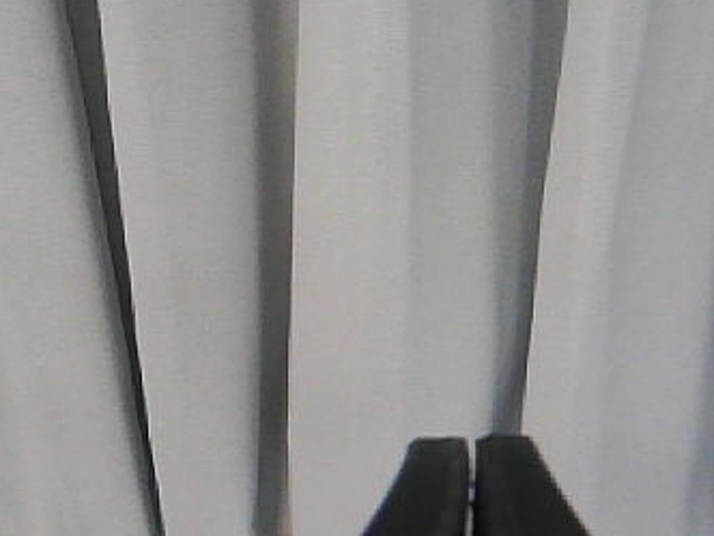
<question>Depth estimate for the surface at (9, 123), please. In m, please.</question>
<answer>0.564</answer>
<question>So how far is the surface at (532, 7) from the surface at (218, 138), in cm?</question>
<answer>16.9</answer>
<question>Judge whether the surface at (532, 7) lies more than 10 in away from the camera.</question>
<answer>yep</answer>
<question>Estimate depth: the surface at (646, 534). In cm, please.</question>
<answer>58.1</answer>
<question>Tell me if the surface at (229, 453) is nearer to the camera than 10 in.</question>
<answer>nope</answer>
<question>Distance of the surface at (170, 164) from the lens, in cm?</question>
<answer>54.1</answer>
